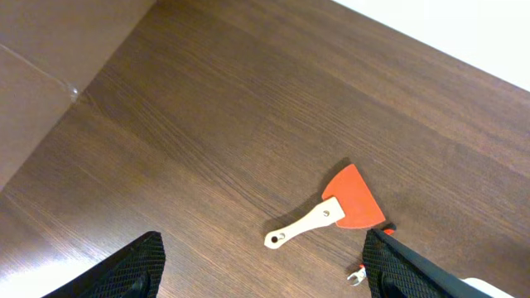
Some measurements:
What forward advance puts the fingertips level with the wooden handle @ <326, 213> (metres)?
0.262 metres.
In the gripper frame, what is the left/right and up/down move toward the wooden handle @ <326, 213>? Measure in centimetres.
9.4 centimetres to the right, then 20.2 centimetres down.
